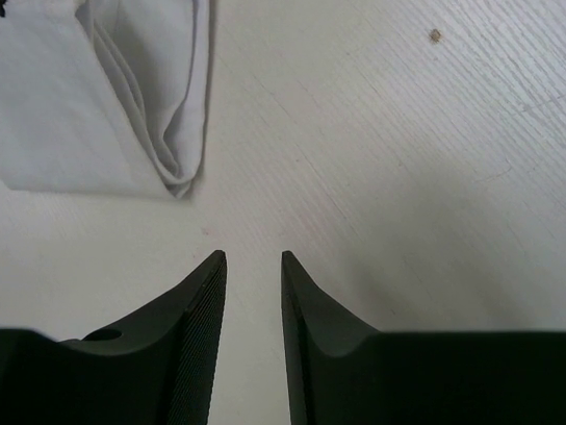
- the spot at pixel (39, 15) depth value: 217 millimeters.
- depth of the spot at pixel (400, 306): 232 millimeters.
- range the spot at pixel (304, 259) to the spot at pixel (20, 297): 309 millimeters.
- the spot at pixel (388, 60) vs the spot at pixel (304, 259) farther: The spot at pixel (304, 259).
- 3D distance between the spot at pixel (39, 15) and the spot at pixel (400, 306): 257 millimeters.
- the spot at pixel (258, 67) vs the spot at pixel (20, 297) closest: The spot at pixel (258, 67).
